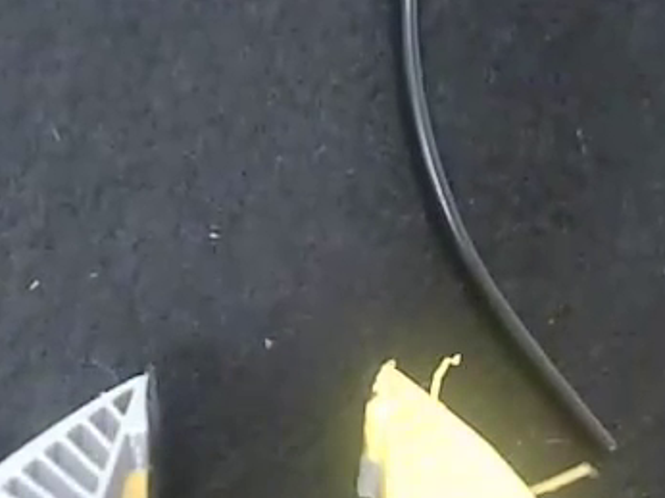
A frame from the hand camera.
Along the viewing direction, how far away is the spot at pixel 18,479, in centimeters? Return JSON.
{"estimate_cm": 9.8}
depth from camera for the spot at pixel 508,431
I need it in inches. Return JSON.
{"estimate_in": 5.8}
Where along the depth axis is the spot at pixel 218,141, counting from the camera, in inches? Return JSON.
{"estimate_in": 5.4}
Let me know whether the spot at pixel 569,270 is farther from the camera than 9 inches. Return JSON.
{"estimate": false}
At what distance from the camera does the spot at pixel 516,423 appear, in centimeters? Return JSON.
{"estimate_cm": 14.8}
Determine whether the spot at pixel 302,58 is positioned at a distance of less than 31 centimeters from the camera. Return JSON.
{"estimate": true}
